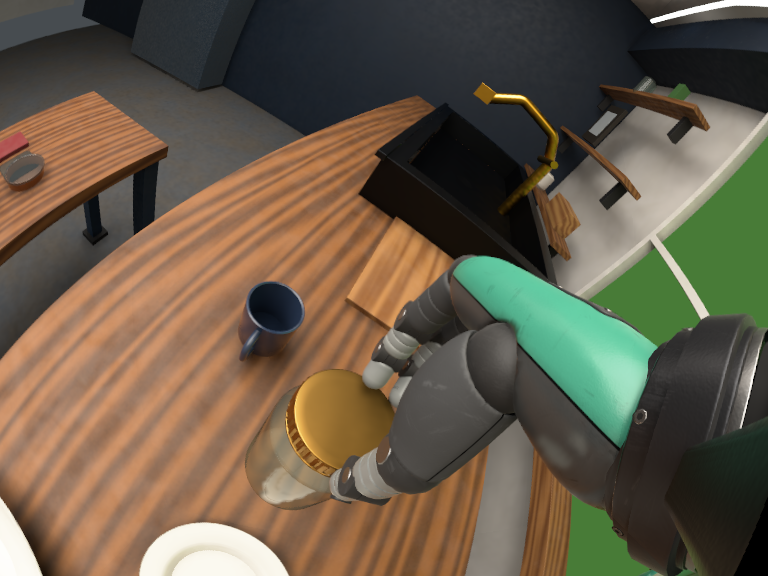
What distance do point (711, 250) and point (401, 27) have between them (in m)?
2.735

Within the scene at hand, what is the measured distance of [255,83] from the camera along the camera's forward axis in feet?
9.043

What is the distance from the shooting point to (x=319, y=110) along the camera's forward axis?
2.812 m

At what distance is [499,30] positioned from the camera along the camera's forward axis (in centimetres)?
191.9

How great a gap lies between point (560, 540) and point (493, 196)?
162.5cm

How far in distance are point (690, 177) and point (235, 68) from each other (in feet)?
13.330

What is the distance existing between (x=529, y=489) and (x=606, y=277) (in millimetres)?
1037

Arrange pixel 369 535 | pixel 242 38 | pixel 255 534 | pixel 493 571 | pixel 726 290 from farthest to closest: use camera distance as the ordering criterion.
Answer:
pixel 242 38 > pixel 493 571 > pixel 726 290 > pixel 369 535 > pixel 255 534

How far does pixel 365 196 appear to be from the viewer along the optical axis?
0.909m

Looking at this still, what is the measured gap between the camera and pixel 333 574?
0.324m

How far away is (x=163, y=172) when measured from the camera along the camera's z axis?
70.01 inches

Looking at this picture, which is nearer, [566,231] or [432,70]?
[566,231]

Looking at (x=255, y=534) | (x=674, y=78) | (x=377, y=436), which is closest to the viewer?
(x=377, y=436)

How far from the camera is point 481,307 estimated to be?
0.113 metres

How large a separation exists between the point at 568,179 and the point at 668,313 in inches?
77.85

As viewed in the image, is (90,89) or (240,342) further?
(90,89)

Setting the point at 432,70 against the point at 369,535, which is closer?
the point at 369,535

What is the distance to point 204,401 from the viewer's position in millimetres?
389

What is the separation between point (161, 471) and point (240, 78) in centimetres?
374.7

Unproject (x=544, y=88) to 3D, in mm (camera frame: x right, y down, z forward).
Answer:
(1354, -1684, 2108)

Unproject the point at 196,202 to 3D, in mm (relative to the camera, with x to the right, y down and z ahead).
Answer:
(-392, -179, 576)

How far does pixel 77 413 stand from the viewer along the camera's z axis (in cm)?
26.4

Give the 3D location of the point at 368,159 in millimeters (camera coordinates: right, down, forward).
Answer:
(-56, -461, 1088)
